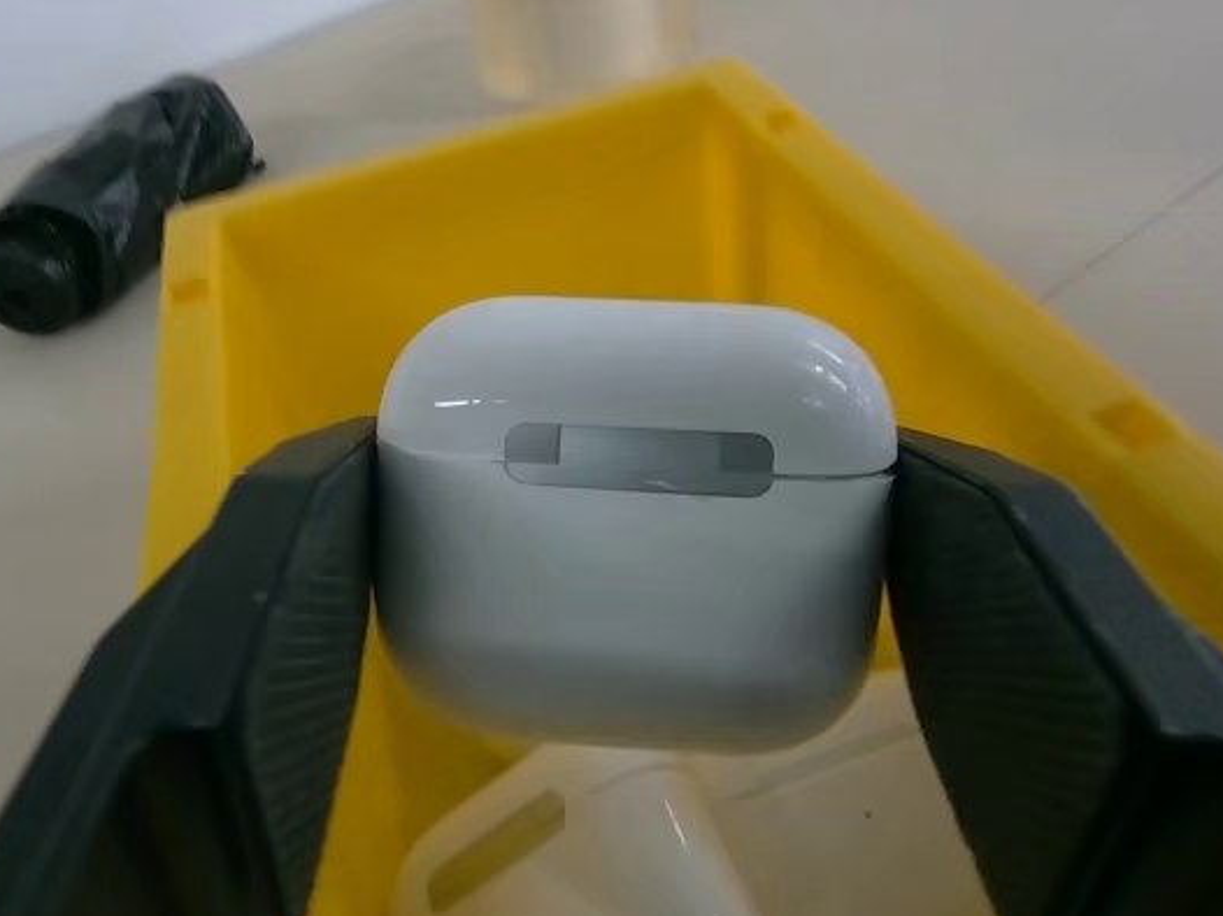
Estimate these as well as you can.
Input: Determine whether the white case is narrower than 3.5 inches.
Output: Yes
